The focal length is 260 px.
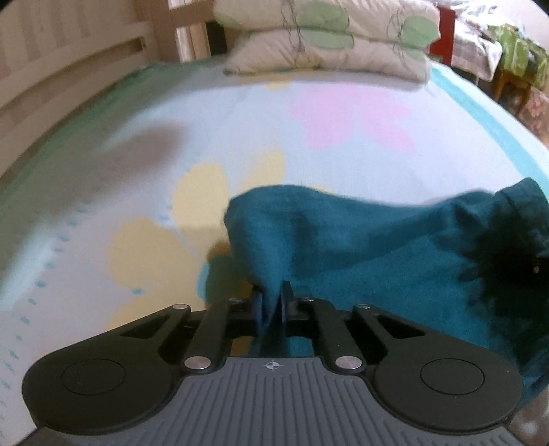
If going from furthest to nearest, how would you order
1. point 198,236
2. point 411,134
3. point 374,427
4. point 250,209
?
point 411,134 > point 198,236 > point 250,209 > point 374,427

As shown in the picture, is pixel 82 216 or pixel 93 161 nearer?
pixel 82 216

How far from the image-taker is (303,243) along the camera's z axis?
0.521 ft

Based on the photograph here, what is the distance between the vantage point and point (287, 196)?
0.545 feet

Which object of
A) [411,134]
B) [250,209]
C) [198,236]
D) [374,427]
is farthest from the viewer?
[411,134]

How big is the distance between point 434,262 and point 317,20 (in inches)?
23.35

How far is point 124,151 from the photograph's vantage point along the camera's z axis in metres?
0.372

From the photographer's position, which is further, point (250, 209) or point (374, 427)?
point (250, 209)

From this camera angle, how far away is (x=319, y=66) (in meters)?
0.555

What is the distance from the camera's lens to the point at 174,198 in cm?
27.4

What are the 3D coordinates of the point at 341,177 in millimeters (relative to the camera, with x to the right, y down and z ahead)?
(74, -60, 281)

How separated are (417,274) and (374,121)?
0.984 ft

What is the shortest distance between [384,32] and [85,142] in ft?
2.441

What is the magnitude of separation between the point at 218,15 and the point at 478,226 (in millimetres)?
676

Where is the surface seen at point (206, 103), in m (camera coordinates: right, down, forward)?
(-0.144, -0.261, 0.469)

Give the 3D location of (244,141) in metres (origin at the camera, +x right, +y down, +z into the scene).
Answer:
(-0.045, -0.125, 0.345)

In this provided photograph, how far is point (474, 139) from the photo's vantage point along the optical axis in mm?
339

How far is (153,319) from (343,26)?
66.8cm

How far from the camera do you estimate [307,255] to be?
0.158m

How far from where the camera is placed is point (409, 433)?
35 millimetres

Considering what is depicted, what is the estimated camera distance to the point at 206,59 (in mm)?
794

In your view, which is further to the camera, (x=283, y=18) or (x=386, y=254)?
(x=283, y=18)

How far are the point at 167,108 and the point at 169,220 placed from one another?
372mm
